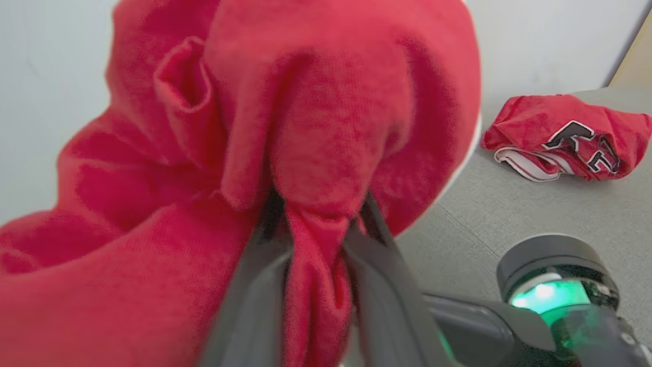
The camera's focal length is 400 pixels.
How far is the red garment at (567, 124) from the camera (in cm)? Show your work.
Real span ≈ 10.5 cm
Endpoints: (567, 95), (567, 173)
Span in the image = 173 - 95 = 78 px
Distance from the camera = focal length × real span / span in the image = 400 × 10.5 / 78 = 53.8 cm
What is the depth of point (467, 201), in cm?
53.0
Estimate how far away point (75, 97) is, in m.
0.609
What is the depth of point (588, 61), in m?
1.374
